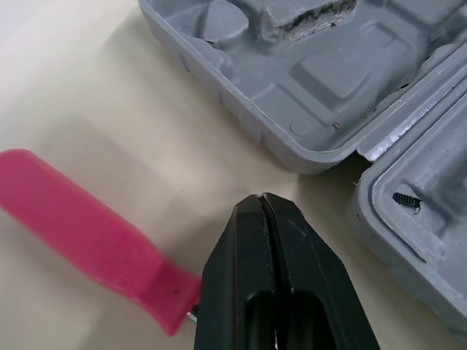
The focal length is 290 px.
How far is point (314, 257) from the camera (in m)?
0.06
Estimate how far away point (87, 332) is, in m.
0.09
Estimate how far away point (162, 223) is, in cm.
10.6
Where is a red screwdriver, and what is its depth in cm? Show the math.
Pixel: (80, 219)
Edge pixels: (72, 263), (111, 210)
Size in pixels = sqrt((111 - 72)^2 + (263 - 210)^2) = 66 px
Real size ≈ 1.9 cm
Distance from the camera = focal length * real size / size in pixels = 290 * 1.9 / 66 = 8.3 cm
